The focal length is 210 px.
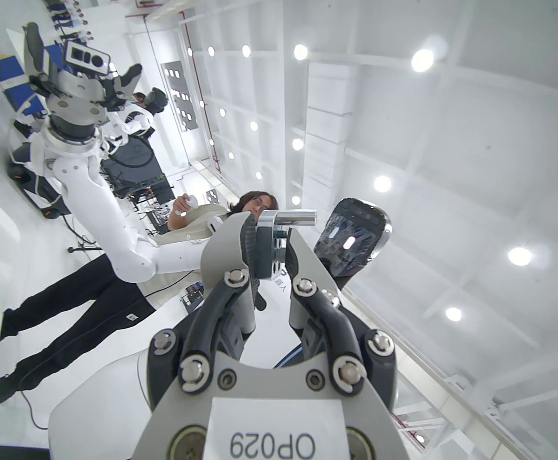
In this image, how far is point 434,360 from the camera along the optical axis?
10.509 ft

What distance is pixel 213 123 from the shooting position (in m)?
6.252

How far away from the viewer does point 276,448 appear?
0.044 metres

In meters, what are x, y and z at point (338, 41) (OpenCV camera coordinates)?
(0.807, -2.277, 2.323)

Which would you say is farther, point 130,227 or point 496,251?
point 496,251

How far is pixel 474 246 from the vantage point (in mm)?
2099

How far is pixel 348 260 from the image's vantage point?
54.9cm

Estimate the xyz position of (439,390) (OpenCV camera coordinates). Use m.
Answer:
(2.680, 2.484, 3.038)

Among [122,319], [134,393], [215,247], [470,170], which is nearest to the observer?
[215,247]

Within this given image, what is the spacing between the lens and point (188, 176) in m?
6.826

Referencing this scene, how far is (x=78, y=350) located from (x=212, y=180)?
6674 mm

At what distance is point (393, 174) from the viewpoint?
2.518 metres

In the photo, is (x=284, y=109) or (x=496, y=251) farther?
(x=284, y=109)

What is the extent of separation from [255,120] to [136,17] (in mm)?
4060

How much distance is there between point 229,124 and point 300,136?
103.67 inches

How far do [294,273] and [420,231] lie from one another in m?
3.089

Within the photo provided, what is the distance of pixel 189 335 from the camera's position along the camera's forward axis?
6.8 centimetres

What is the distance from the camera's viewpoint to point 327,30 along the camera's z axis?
236.4 cm

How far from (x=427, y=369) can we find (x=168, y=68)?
29.309 ft

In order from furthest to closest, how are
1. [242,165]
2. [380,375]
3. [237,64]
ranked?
[242,165] → [237,64] → [380,375]

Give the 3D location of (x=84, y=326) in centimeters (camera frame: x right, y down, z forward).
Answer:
(-79.6, 39.8, 84.3)

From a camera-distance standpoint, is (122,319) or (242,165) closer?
(122,319)

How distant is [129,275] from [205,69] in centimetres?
650.9
